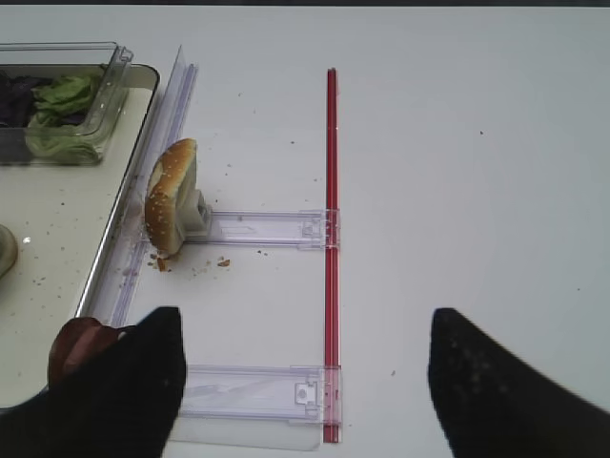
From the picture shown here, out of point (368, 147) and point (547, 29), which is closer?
point (368, 147)

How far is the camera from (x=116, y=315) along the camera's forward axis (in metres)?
0.36

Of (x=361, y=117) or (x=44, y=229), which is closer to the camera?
(x=44, y=229)

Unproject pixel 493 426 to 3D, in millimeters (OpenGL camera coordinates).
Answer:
(33, -38, -84)

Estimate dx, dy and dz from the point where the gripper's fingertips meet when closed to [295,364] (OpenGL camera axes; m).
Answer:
(-0.008, -0.076, -0.220)

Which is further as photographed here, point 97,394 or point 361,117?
point 361,117

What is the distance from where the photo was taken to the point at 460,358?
0.10 m

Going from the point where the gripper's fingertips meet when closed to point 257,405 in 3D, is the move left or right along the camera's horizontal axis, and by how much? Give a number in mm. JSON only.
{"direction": "left", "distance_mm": 34}

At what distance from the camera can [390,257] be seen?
39.4cm

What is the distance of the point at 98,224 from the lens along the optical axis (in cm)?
41.5

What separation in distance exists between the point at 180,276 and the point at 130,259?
0.159ft

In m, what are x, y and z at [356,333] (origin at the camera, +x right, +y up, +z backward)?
(0.038, -0.090, -0.354)

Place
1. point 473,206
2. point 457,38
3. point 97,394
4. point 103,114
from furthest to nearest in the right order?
point 457,38 → point 103,114 → point 473,206 → point 97,394

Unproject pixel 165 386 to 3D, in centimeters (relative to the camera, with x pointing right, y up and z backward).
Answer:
(-3.2, -3.9, -10.5)

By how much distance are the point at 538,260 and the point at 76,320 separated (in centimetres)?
35.4

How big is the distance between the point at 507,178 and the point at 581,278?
0.11 metres

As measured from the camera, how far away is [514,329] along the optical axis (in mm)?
355

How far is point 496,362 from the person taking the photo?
0.291ft

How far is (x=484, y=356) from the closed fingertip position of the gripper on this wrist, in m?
0.04

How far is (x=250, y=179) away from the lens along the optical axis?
1.469 ft

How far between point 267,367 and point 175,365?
0.783 feet

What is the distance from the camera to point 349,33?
59.1cm

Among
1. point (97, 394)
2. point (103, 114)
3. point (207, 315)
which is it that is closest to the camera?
point (97, 394)

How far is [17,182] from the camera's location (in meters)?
0.45

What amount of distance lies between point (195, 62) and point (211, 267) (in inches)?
11.30

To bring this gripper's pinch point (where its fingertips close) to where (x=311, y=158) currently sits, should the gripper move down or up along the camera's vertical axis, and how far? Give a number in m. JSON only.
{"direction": "up", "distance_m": 0.089}

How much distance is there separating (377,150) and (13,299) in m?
0.34
